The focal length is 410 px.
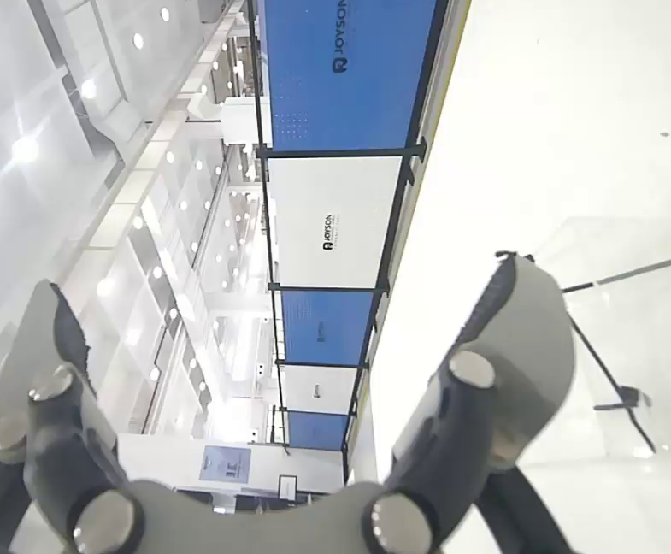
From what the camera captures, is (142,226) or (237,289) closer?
(142,226)

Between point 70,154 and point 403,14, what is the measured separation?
14.125 ft

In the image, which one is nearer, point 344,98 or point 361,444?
point 344,98

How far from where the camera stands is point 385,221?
10.430 feet

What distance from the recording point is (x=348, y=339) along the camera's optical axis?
4.352 meters

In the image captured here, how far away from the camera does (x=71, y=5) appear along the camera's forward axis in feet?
13.036

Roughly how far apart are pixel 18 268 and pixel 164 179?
2564mm

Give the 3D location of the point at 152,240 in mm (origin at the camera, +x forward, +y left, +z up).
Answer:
(5594, 2845, 575)

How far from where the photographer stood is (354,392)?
5.202 m

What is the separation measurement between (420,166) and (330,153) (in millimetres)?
618

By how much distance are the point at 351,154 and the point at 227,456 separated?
506.6cm

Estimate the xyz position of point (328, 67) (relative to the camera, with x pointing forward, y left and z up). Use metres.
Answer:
(2.253, 0.045, 1.235)

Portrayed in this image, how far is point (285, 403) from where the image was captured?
534.8 cm

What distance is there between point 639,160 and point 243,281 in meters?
6.870

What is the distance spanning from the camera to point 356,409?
17.735 ft

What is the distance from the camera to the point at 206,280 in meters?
6.592

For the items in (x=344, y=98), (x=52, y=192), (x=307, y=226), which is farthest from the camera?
(x=52, y=192)

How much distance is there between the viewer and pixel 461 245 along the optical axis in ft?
1.354

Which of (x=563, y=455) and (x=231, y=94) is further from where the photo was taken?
(x=231, y=94)

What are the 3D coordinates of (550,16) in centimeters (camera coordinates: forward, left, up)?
(26.2, -13.0, 16.2)

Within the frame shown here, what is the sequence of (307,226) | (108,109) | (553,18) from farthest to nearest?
(108,109) > (307,226) > (553,18)

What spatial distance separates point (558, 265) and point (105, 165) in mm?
5921

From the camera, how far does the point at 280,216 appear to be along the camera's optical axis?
10.015 ft
